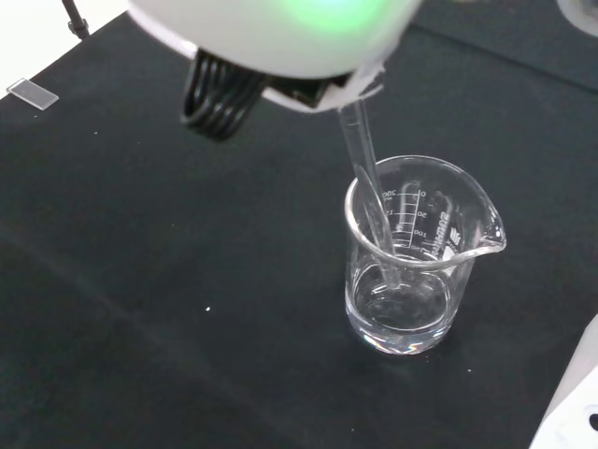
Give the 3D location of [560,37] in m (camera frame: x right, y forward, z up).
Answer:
(0.222, 0.494, 0.161)

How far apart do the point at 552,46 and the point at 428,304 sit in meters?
0.320

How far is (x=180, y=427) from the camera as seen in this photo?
0.308 metres

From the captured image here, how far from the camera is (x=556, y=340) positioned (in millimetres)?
330

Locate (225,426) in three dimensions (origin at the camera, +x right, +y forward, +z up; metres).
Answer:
(-0.041, 0.308, -0.108)

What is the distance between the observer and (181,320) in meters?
0.346

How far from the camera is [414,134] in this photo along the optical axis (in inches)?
17.02

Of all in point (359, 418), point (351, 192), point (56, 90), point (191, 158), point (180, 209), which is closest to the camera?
point (351, 192)

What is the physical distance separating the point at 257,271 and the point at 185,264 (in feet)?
0.156

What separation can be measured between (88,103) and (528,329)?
1.208 ft

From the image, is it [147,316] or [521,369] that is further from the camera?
[147,316]

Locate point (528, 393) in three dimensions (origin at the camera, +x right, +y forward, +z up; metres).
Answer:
(0.123, 0.313, -0.091)

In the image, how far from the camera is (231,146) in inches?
17.01

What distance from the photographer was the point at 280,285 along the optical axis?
358 mm

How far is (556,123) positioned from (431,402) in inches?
9.59

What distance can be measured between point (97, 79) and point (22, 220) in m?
0.150

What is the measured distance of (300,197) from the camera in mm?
399

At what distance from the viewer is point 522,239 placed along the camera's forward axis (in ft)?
1.220

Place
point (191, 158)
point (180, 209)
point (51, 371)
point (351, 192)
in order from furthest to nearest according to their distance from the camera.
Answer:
point (191, 158) → point (180, 209) → point (51, 371) → point (351, 192)

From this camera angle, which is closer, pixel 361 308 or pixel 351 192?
pixel 351 192

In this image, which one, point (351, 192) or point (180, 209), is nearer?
point (351, 192)

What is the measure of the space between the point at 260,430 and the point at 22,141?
11.53 inches

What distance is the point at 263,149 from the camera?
1.407ft
